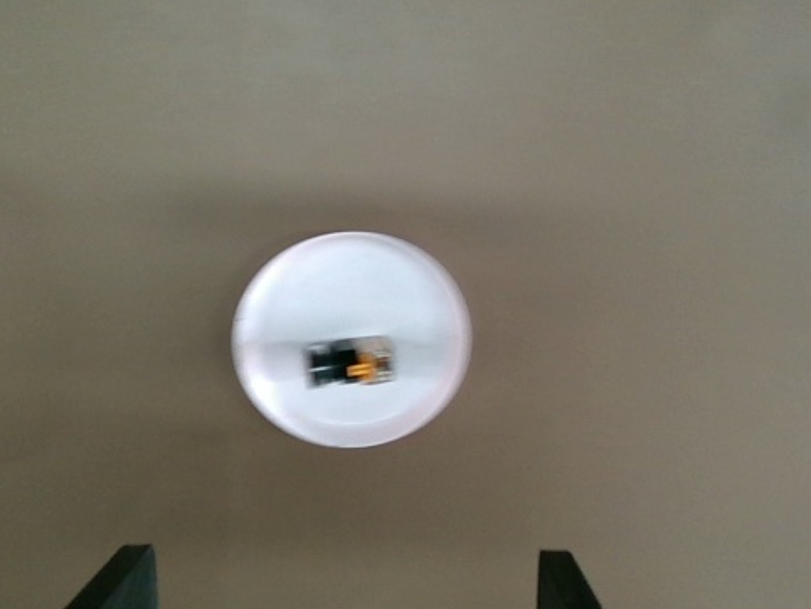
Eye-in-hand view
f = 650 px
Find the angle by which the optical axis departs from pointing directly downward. About 17 deg.
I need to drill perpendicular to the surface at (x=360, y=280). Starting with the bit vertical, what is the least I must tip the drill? About 2 deg.
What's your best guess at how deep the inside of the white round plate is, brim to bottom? About 15 mm.
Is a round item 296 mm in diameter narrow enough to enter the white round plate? No.
